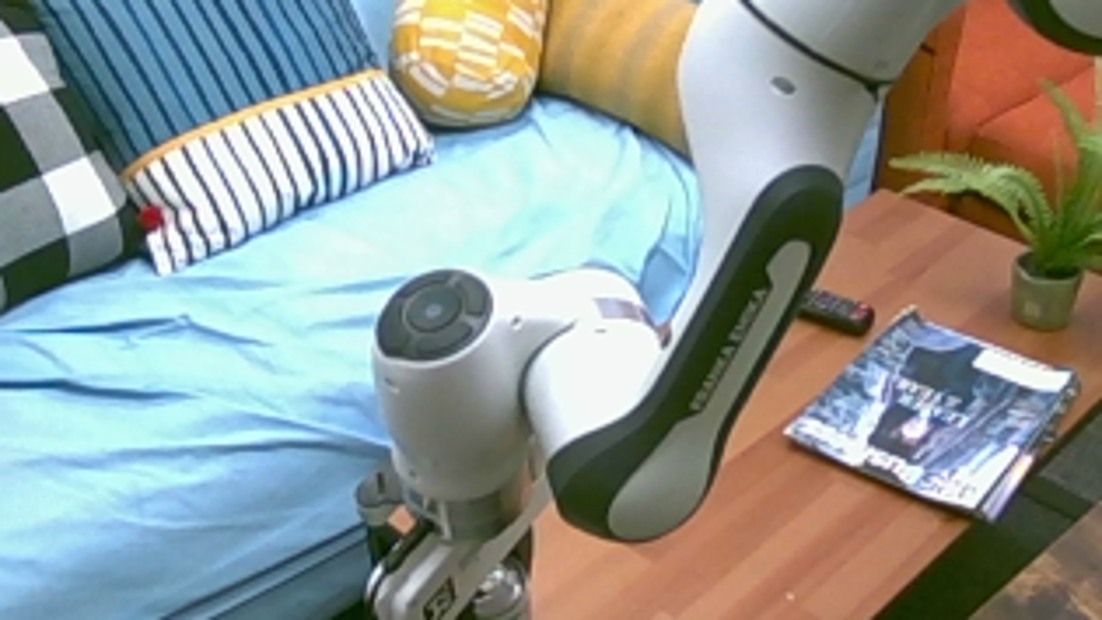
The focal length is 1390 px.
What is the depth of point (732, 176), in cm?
73.8
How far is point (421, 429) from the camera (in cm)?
82.0
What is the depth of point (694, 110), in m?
0.76
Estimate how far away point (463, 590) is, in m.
0.95
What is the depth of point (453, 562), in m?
0.92
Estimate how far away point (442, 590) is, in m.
0.93
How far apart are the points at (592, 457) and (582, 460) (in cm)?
0.8
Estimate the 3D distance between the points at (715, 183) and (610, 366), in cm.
13.4
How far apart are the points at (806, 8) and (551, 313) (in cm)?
24.3
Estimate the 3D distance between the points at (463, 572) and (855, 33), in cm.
45.0
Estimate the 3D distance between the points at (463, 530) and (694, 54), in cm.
33.9
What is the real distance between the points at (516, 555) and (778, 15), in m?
0.47
